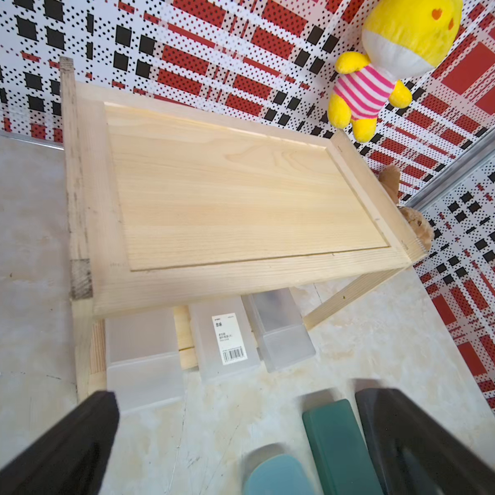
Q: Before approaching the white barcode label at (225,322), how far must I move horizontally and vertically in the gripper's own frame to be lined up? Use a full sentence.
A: It's 2.4 cm left and 15.0 cm down in the gripper's frame.
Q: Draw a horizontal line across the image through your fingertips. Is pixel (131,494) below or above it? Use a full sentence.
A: Pixel (131,494) appears below the fingertips in the image.
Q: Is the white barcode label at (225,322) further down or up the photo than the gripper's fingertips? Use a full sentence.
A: In the photo, the white barcode label at (225,322) appears further up.
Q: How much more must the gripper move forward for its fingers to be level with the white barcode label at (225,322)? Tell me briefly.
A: 20.9 cm along the approach axis.
